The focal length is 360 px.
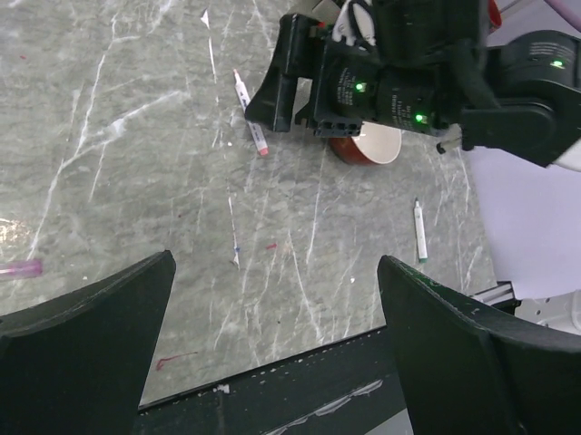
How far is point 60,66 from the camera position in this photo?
0.326 m

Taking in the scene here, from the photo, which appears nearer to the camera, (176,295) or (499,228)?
(176,295)

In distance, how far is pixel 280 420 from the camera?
38.4 centimetres

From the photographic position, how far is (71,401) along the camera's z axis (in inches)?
3.19

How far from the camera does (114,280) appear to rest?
109 mm

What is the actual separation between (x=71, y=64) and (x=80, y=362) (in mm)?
344

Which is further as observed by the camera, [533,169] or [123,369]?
[533,169]

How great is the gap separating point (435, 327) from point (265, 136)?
1.283 ft

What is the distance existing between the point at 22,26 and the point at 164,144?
6.06 inches

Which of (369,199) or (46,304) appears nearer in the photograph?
(46,304)

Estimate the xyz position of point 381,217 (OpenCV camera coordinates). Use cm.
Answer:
(14.4, -0.4, 55.5)

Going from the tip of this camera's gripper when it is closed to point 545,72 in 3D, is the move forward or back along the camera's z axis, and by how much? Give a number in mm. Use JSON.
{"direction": "forward", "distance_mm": 66}

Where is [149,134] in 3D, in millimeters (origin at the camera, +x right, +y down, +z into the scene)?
(-144, -88, 363)

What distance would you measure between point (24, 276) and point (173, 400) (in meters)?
0.168

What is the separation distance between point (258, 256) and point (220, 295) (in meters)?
0.064

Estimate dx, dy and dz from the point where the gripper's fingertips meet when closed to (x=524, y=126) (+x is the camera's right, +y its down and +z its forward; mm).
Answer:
(154, -77, 72)

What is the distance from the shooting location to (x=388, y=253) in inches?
21.62

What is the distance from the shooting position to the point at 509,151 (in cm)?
24.3

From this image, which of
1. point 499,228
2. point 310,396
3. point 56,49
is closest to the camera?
point 56,49

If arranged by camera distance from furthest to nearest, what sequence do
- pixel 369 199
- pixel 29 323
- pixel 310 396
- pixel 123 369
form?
pixel 369 199 → pixel 310 396 → pixel 123 369 → pixel 29 323

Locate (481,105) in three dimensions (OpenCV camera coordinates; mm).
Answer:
(125, -75, 230)

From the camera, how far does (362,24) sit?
31.3cm

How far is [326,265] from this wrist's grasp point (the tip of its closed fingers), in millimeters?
328

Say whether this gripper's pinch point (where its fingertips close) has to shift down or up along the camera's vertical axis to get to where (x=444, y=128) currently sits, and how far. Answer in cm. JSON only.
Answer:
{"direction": "up", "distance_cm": 9.0}

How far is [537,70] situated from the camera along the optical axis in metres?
0.218

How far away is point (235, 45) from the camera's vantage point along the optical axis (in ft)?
1.484

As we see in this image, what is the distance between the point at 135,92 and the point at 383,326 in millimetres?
436
